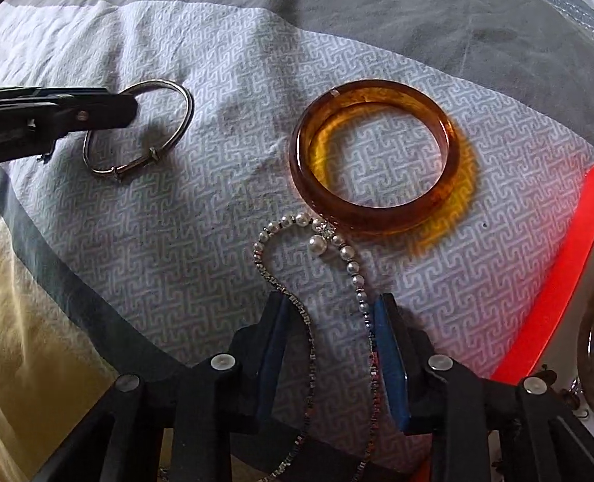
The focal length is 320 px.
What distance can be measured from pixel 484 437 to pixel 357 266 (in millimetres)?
78

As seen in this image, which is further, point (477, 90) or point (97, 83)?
point (97, 83)

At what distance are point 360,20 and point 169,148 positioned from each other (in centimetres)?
13.1

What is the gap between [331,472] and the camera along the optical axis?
0.319 feet

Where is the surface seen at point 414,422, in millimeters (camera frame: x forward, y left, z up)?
(64, -27, -44)

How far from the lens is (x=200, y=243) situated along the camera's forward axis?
5.03 inches

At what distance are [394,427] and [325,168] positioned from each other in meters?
0.108

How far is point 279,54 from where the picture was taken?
0.151 m

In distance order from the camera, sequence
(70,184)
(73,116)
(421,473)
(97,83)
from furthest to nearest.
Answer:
1. (97,83)
2. (70,184)
3. (73,116)
4. (421,473)

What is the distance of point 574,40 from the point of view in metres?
0.137

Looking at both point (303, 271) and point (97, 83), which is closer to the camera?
point (303, 271)

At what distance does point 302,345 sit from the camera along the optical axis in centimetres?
11.4

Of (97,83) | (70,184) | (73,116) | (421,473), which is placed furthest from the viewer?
(97,83)

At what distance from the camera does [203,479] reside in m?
0.045

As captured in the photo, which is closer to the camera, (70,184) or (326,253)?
(326,253)

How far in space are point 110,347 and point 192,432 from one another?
0.087 m

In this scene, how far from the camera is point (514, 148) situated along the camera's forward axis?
120 mm

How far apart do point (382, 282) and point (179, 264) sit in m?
0.081

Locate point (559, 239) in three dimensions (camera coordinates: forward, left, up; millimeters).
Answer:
(106, -114, -2)

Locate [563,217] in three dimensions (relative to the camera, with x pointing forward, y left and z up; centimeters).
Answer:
(10.7, -11.9, 0.9)

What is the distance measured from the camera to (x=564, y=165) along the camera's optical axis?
112 millimetres

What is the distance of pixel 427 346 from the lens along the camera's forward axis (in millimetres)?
86

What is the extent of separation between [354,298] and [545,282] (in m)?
0.083
